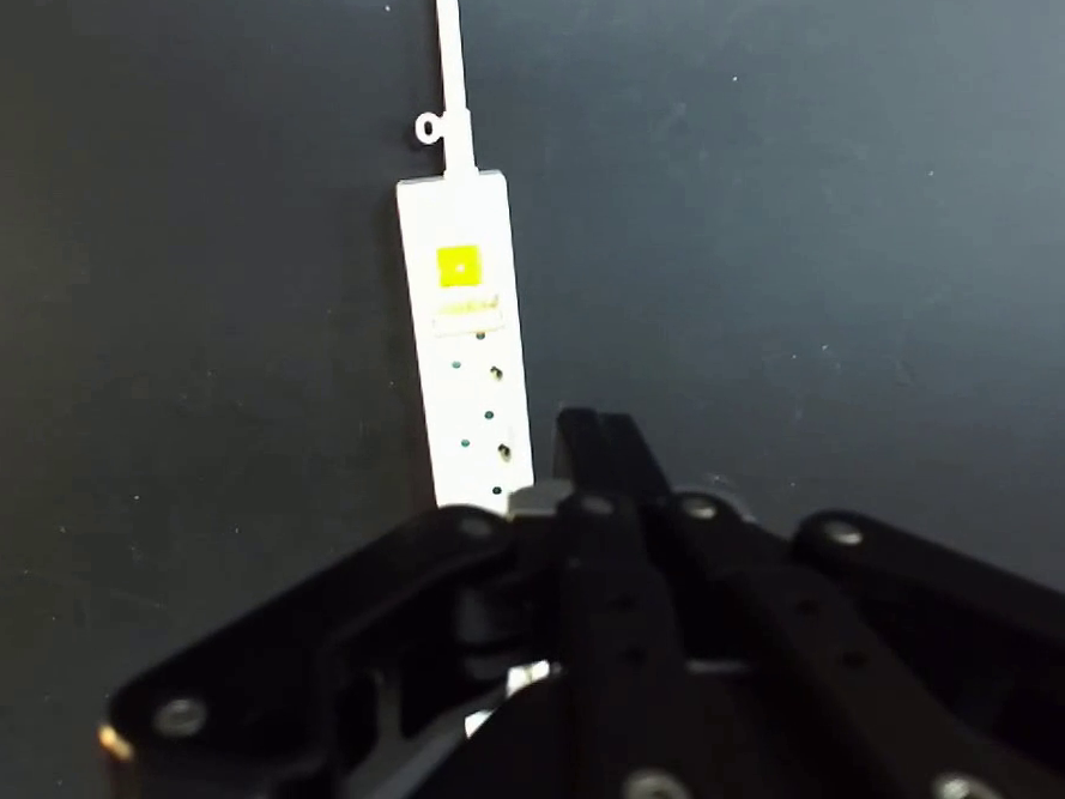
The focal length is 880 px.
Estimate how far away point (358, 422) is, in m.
0.468
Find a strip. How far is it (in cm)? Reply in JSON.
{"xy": [465, 400], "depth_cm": 45.5}
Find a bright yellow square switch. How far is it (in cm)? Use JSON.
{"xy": [459, 266], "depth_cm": 43.7}
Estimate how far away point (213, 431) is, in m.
0.467
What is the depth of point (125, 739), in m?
0.080
